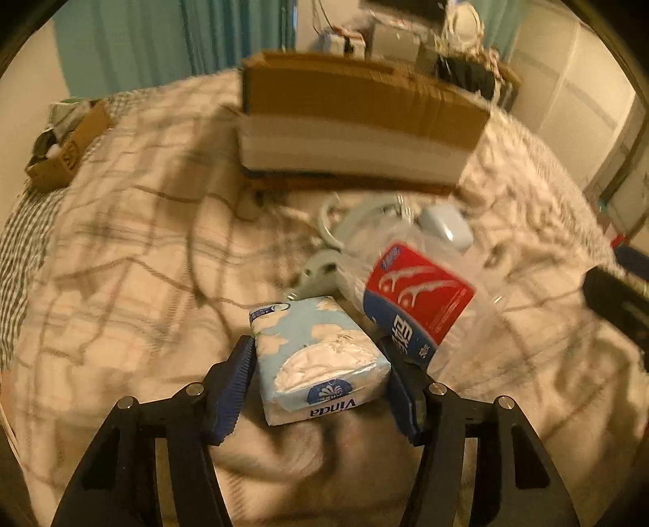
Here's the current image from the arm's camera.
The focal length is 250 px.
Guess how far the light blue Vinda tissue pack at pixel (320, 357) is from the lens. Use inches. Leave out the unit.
3.7
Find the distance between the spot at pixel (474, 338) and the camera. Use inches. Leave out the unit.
3.4
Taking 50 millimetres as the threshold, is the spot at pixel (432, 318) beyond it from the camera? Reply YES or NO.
YES
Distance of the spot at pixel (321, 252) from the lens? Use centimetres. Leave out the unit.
17.8
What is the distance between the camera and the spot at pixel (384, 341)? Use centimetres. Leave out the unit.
10.6
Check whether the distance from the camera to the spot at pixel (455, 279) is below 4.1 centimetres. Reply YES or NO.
NO
